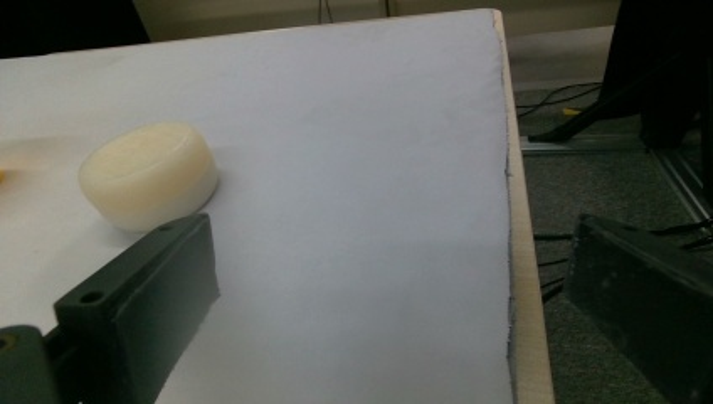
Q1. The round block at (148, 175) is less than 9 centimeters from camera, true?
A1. No

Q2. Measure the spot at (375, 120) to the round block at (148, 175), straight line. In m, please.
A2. 0.140

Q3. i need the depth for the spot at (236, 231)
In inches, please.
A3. 7.4

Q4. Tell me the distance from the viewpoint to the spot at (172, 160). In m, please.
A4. 0.187

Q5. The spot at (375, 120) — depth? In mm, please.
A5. 247

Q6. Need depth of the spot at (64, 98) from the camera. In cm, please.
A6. 38.4

